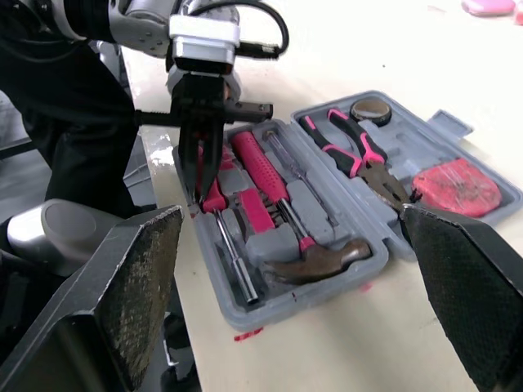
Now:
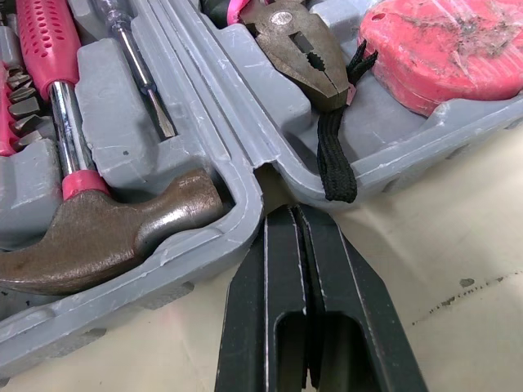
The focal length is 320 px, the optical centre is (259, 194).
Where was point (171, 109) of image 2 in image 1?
[335, 214]
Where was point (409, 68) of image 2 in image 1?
[438, 203]
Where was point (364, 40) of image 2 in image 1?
[415, 188]
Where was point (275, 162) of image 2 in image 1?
[389, 237]
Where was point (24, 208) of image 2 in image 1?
[286, 250]
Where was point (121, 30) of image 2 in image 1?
[300, 176]
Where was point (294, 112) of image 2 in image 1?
[391, 218]
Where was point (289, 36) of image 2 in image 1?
[382, 184]
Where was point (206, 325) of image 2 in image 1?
[361, 303]
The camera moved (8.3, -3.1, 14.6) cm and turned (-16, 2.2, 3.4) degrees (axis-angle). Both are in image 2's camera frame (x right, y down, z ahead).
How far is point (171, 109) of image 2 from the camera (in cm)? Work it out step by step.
In image 1: (335, 214)
Lens distortion: small
Corrected for the turn = (335, 214) rotated by (16, -2.2, -3.4) degrees = (322, 119)
Parallax in x = 322 - 171 = 151 px
Pixels from centre = 322 - 259 = 63 px
Depth = (focal length × move right - pixels from centre × move ahead) / parallax = (320 × 8.3 - 63 × 14.6) / 151 = (2656 - 919.8) / 151 = 1736.2 / 151 = 11.5 cm
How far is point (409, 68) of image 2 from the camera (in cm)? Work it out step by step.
In image 1: (438, 203)
Lens distortion: small
Corrected for the turn = (438, 203) rotated by (16, -2.2, -3.4) degrees = (426, 102)
Parallax in y = 102 - 68 = 34 px
Pixels from centre = 102 - 194 = -92 px
Depth = (focal length × move down - pixels from centre × move ahead) / parallax = (320 × (-3.1) - (-92) × 14.6) / 34 = (-992 - (-1343.2)) / 34 = 351.2 / 34 = 10.3 cm
